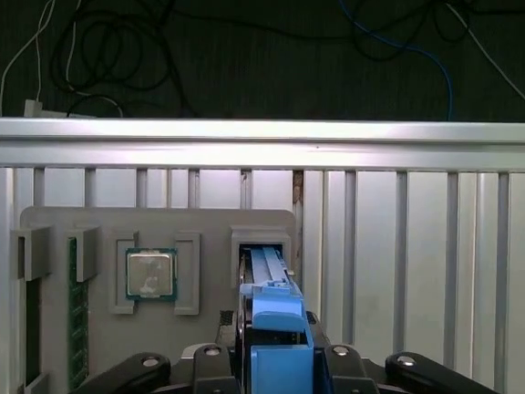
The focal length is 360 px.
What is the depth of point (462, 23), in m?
1.109
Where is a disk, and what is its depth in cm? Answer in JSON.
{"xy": [267, 268], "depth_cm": 18.4}
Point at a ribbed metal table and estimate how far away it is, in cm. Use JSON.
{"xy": [414, 255], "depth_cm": 27.9}
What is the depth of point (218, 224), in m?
0.269
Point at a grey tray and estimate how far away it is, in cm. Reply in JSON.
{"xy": [204, 227], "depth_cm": 26.8}
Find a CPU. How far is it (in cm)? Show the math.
Pixel: (150, 274)
Edges: (125, 274), (176, 274)
Span in pixels = 176 - 125 = 51 px
Physical span: about 3.7 cm
Distance from the camera = focal length * physical span / span in pixels = 360 * 3.7 / 51 = 26.1 cm
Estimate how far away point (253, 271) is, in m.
0.183
